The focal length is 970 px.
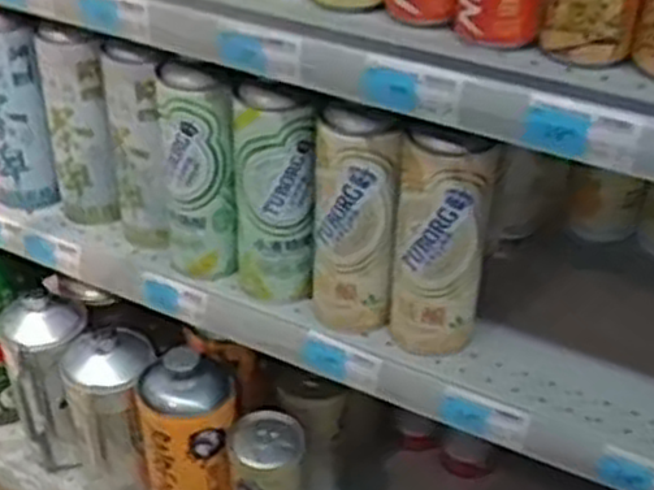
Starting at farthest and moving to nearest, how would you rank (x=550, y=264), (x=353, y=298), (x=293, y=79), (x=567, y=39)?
1. (x=550, y=264)
2. (x=353, y=298)
3. (x=293, y=79)
4. (x=567, y=39)

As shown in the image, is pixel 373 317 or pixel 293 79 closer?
pixel 293 79

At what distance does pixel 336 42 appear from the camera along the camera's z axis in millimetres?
777

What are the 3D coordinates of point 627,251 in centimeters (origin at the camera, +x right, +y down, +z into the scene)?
(31.2, 0.9, 102.6)

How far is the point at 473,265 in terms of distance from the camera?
865mm

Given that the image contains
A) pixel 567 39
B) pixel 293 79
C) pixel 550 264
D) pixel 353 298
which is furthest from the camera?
pixel 550 264

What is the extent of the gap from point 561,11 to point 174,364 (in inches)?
21.53

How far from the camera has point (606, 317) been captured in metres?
0.96

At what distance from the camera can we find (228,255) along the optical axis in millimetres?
979

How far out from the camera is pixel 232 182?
939mm

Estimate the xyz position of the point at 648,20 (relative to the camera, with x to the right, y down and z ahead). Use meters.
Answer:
(0.213, -0.148, 0.673)

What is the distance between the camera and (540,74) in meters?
0.70

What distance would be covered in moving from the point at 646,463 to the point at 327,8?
45.4cm

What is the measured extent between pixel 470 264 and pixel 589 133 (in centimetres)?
20.1

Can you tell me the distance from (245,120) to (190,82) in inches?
2.63

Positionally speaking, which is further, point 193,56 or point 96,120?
point 96,120

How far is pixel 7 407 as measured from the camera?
1.27 m

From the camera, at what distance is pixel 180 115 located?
0.91 metres

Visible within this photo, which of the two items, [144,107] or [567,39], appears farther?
[144,107]

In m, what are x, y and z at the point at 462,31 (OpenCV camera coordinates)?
(0.100, -0.156, 0.743)

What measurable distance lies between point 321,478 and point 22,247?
445mm

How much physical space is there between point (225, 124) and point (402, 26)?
0.704ft

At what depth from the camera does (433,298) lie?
0.85m
